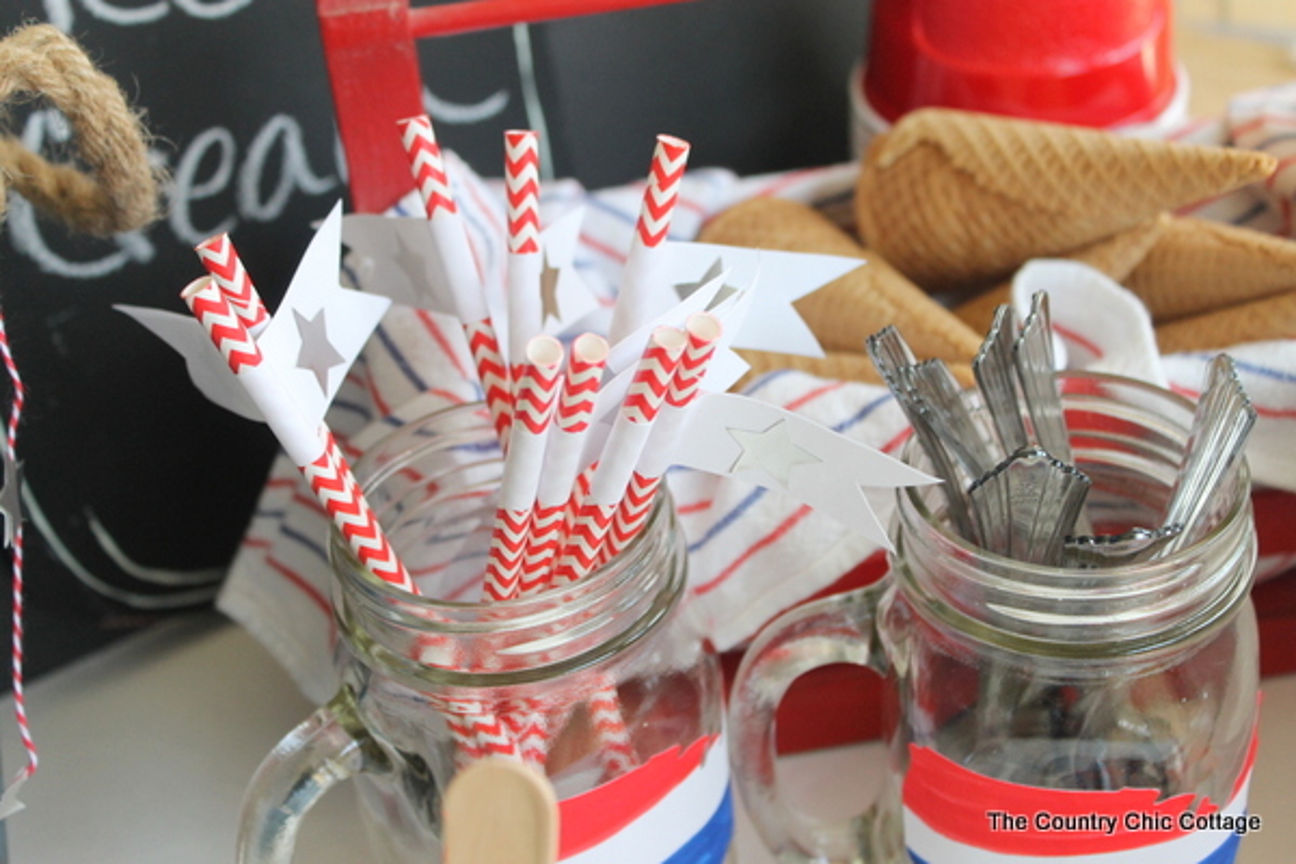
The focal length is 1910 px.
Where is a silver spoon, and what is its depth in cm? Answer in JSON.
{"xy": [1208, 450], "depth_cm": 44.4}
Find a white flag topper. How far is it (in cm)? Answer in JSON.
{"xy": [290, 335], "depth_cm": 43.1}
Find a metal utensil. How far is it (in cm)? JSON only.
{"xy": [919, 420], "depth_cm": 44.5}
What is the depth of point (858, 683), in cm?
56.5
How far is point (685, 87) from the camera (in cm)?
75.0
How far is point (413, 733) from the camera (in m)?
0.465
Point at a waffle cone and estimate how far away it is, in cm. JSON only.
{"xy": [1020, 191], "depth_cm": 60.3}
